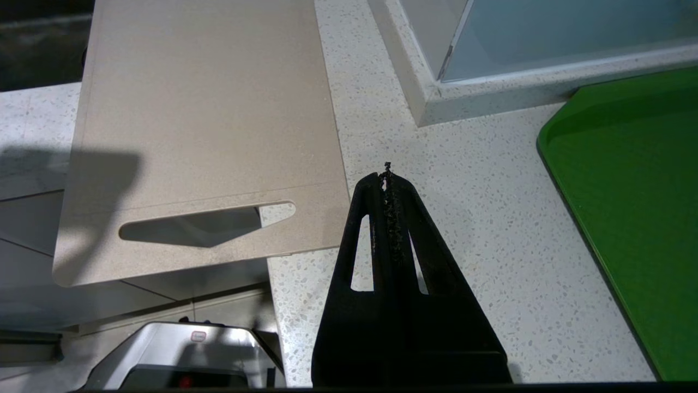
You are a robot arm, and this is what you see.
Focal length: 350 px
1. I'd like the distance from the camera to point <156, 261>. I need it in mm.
285mm.
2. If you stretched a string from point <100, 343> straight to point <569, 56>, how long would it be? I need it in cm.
114.8cm
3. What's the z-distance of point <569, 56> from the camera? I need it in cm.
Estimated at 33.4cm.
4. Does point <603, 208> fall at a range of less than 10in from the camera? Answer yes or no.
no
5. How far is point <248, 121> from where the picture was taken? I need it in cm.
Estimated at 33.5cm.
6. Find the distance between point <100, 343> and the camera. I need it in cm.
Around 89.5cm.
